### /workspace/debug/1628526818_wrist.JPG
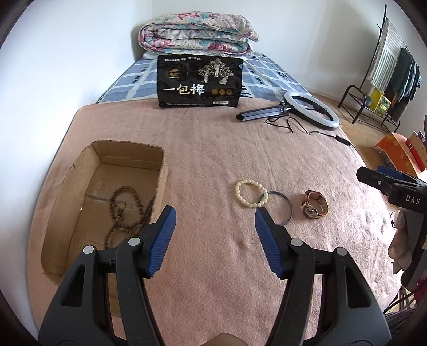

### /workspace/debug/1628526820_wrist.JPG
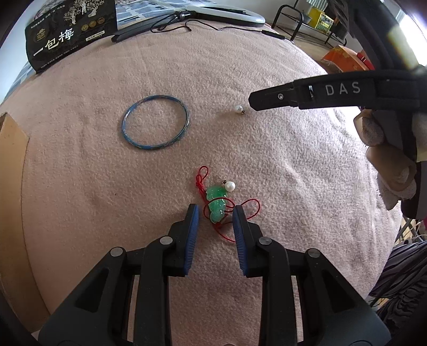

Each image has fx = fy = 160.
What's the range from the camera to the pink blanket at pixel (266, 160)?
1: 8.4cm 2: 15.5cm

2

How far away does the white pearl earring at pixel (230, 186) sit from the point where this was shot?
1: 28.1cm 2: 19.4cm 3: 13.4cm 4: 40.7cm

3

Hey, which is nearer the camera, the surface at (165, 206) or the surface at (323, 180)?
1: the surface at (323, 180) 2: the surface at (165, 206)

2

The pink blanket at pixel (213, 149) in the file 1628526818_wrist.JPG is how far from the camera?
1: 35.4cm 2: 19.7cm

1

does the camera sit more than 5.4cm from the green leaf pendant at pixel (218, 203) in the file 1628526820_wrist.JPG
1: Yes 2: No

1

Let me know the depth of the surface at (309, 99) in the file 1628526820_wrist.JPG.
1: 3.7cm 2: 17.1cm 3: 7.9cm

3

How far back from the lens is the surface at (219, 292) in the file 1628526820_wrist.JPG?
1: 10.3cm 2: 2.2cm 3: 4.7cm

1

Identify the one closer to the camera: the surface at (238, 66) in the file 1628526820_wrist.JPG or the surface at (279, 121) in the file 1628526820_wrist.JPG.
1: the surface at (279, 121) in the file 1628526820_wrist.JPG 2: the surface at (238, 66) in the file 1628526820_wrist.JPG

1

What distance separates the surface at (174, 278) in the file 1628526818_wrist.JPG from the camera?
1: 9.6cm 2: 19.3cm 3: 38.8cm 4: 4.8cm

2

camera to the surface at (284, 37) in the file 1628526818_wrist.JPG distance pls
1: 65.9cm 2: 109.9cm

2

